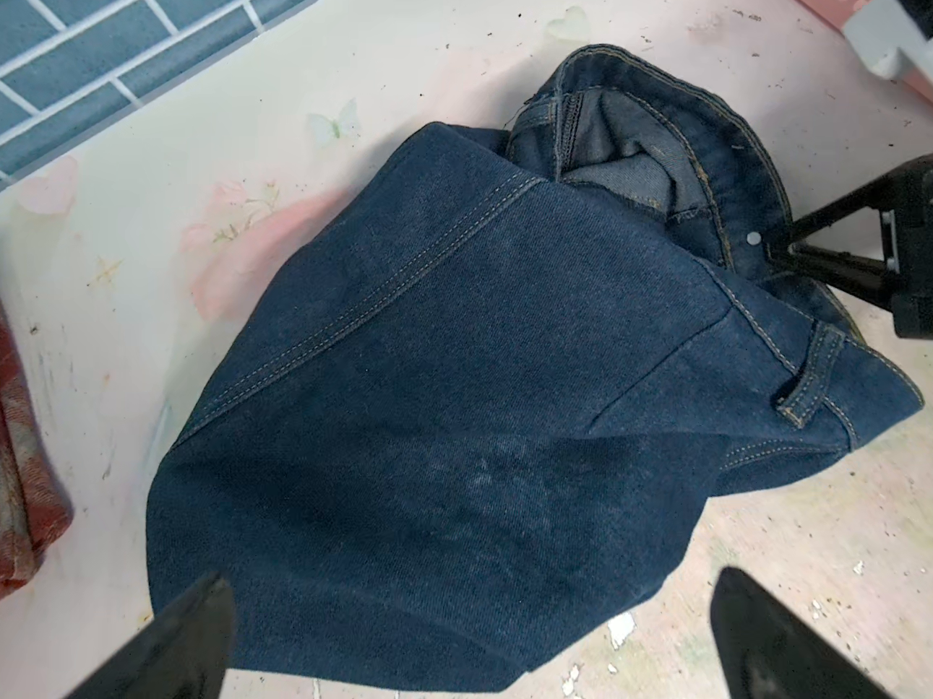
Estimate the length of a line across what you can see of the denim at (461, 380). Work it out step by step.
Actual size ≈ 25.1 cm
Edge pixels: (343, 211), (622, 610)
Size in pixels = √((622 - 343)² + (610 - 211)²) = 487 px
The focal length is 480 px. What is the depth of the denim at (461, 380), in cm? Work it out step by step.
Distance = focal length · actual size / size in pixels = 480 · 25.1 / 487 = 24.7 cm
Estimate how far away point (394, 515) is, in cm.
24.7
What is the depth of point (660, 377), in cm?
23.3
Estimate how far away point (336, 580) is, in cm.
23.7
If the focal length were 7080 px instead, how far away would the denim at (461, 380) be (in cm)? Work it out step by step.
Distance = focal length · actual size / size in pixels = 7080 · 25.1 / 487 = 364.9 cm
